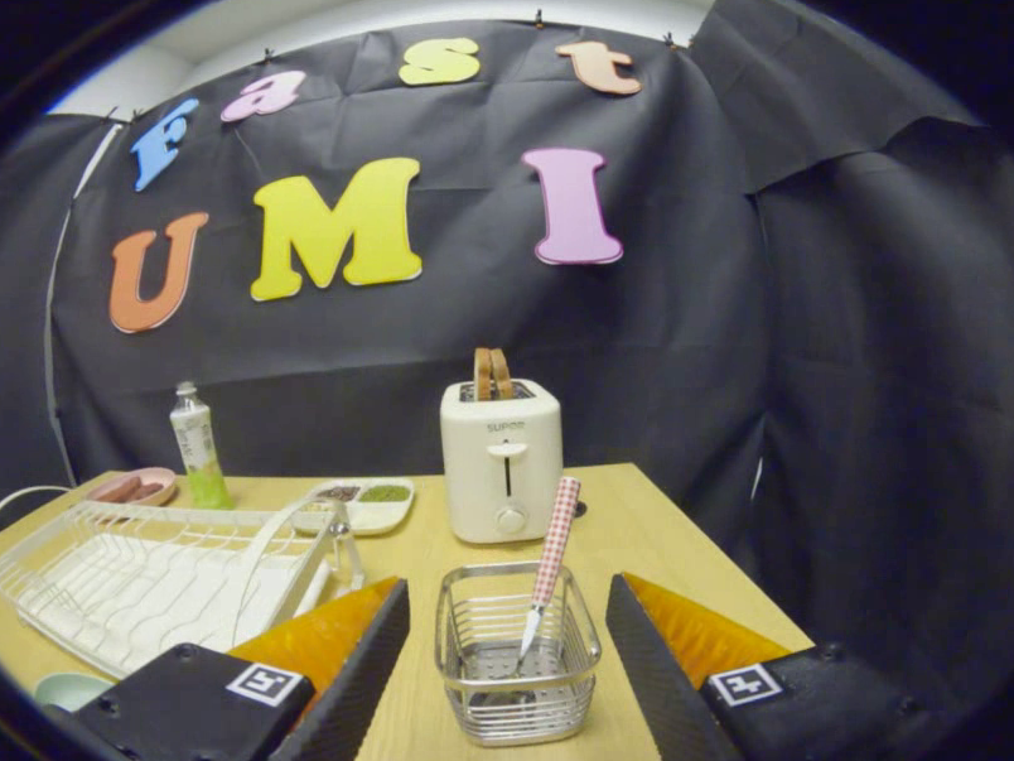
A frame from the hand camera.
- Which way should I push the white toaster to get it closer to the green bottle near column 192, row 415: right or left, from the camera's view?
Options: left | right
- left
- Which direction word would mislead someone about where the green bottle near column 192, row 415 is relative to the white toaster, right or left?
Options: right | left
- right
